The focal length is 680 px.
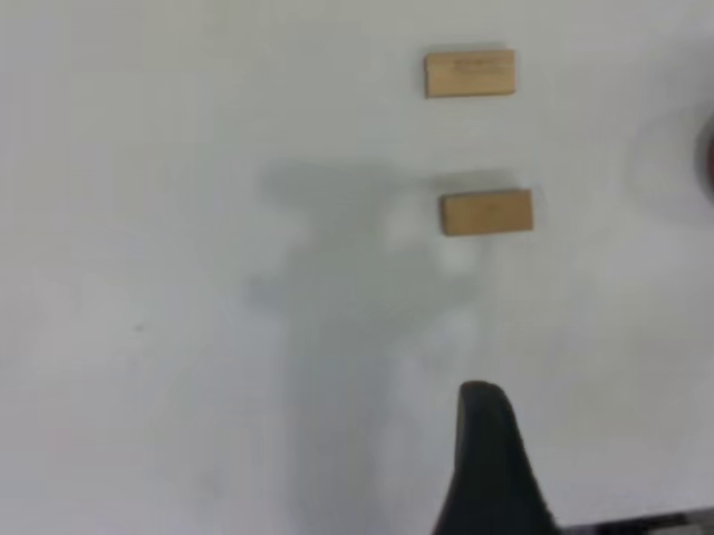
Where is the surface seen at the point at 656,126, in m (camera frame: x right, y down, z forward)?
(0.213, -0.109, 0.504)

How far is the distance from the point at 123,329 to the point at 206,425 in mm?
99

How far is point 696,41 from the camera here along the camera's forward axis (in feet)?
1.635

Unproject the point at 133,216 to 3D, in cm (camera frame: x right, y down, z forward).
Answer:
(-17.6, -4.5, 52.4)

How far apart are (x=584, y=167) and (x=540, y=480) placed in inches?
9.45

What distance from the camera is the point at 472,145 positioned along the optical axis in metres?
0.510

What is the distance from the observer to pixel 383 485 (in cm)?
53.2

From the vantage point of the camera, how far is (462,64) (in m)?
0.491

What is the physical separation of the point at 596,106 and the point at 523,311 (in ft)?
0.525

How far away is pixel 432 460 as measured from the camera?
1.736 ft

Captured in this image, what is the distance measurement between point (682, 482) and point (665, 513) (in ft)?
0.089

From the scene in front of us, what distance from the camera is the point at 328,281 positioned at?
522mm

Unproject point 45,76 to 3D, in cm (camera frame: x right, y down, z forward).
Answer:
(-24.0, -15.0, 51.8)

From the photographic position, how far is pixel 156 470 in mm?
538

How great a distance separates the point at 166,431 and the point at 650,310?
1.249ft

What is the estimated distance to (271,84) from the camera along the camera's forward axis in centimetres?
51.2

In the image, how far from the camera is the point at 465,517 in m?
0.083

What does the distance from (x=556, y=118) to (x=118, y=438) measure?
0.413 metres
